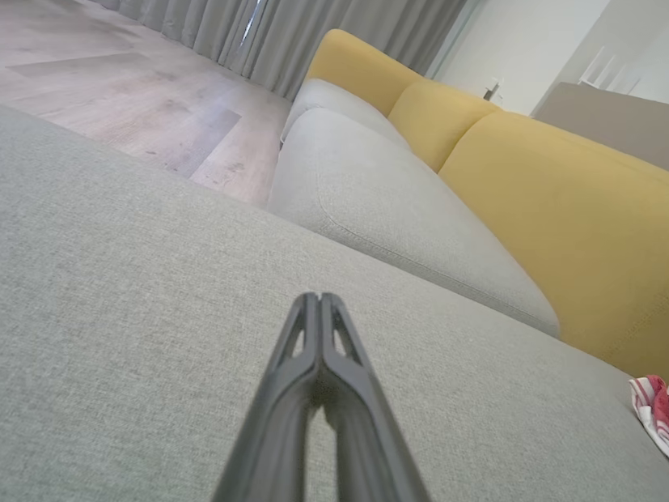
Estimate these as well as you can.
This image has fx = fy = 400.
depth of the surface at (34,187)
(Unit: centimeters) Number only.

25.7

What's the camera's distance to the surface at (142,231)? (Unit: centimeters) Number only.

26.8

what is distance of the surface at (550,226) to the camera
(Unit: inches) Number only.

38.6

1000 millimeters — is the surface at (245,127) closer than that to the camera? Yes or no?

No.

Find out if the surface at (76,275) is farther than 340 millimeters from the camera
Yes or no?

No.

